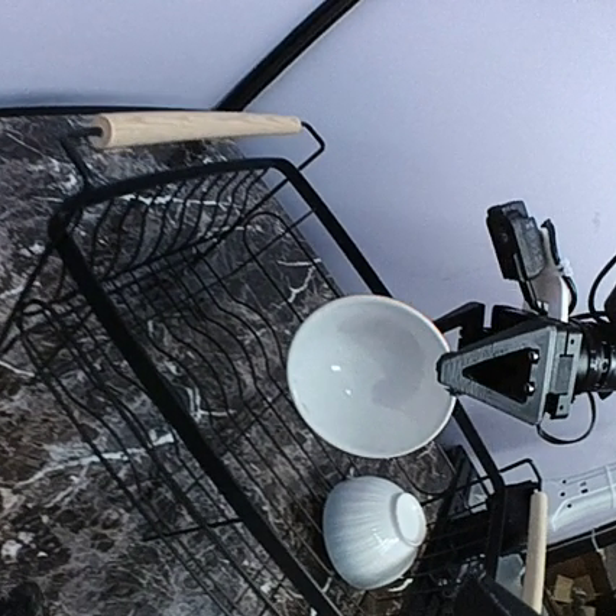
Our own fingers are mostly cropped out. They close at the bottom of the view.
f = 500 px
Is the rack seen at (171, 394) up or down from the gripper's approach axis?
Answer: down
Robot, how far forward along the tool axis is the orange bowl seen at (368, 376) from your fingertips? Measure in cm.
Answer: 23.5
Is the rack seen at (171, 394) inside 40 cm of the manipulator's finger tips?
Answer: yes
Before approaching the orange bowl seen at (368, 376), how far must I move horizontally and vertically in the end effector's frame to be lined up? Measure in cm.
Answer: right 8.2 and down 6.5
